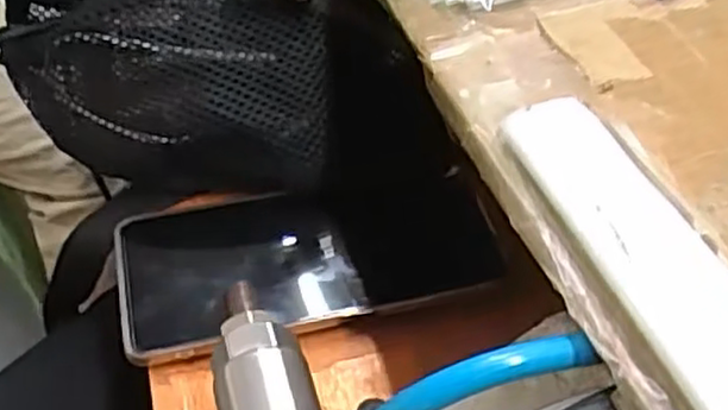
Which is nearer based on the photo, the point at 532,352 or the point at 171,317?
the point at 532,352

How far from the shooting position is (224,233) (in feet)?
1.306

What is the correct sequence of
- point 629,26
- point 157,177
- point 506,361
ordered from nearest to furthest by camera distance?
point 506,361 < point 629,26 < point 157,177

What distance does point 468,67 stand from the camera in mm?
263

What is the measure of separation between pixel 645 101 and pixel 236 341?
144mm

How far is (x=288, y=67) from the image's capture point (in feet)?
1.201

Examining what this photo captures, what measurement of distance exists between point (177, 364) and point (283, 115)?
0.117m

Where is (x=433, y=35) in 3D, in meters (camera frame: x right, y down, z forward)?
(0.024, -0.058, 0.281)

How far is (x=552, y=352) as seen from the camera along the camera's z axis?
0.638 ft

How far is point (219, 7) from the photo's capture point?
354 mm

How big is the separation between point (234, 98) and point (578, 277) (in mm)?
209

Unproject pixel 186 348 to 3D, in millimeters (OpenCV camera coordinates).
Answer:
(-71, 57, 331)

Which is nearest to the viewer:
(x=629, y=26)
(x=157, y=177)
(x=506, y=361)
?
(x=506, y=361)

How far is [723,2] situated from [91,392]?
336 mm

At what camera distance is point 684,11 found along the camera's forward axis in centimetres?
28.3

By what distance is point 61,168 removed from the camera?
0.805m

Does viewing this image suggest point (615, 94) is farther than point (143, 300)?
No

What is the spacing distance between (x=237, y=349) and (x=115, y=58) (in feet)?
0.562

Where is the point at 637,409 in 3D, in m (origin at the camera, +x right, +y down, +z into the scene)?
(0.059, 0.044, 0.178)

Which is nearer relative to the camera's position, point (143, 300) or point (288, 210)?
point (143, 300)

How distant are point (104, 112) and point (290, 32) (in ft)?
0.346

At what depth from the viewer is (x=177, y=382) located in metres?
0.334

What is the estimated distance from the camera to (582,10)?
286 millimetres
